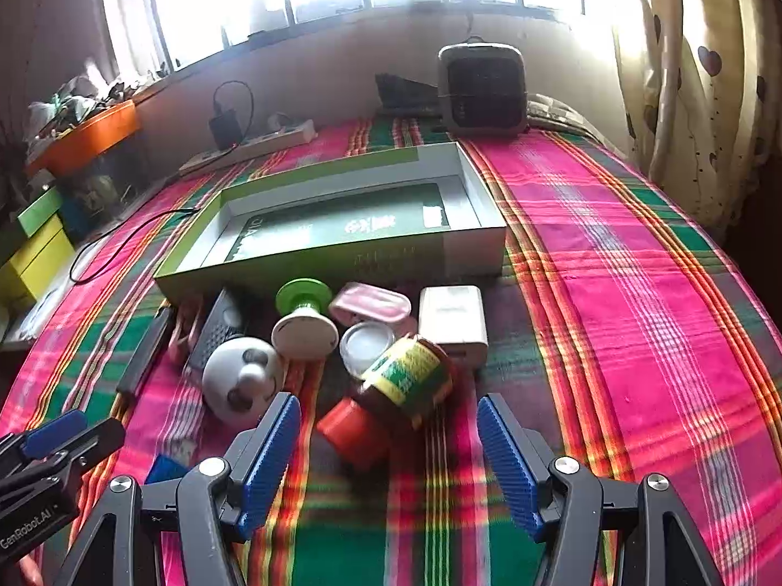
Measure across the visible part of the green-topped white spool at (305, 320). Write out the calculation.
Physical size ≈ 4.4 cm
Edge pixels: (305, 278), (305, 360)
Size in the image = 360 − 278 = 82 px
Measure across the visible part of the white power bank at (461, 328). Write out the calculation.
Physical size ≈ 3.2 cm
Edge pixels: (418, 330), (486, 327)
Size in the image = √((486 − 418)² + (330 − 327)²) = 68 px
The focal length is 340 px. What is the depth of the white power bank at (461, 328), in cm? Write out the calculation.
Depth = focal length × physical size / size in the image = 340 × 3.2 / 68 = 16.0 cm
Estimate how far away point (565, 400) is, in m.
0.137
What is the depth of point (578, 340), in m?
0.158
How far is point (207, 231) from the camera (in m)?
0.276
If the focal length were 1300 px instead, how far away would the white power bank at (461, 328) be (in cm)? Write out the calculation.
Depth = focal length × physical size / size in the image = 1300 × 3.2 / 68 = 61.2 cm
